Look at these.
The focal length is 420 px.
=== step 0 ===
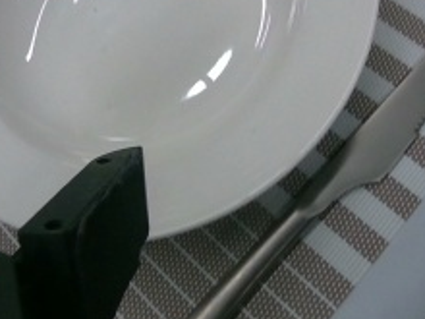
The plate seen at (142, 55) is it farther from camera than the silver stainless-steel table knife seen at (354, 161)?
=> Yes.
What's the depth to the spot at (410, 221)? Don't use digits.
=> Seven inches.
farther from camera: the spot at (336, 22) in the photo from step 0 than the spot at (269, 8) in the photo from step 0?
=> No.
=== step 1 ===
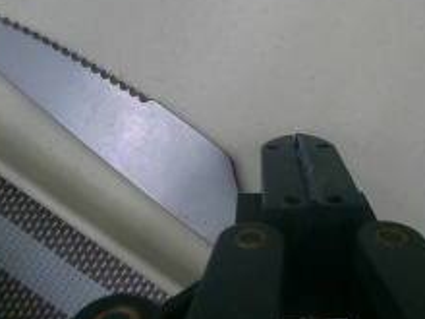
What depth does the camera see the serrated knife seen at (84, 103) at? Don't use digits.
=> Five inches.
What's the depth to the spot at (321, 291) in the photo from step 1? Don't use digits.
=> Three inches.
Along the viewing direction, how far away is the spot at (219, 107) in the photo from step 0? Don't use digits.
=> Seven inches.
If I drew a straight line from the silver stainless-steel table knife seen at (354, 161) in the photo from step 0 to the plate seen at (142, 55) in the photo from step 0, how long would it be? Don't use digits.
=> Four inches.
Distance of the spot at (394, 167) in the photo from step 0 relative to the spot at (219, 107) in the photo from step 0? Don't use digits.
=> Three inches.
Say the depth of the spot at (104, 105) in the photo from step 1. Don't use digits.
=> Five inches.
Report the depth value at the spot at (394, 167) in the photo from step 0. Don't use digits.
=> Seven inches.
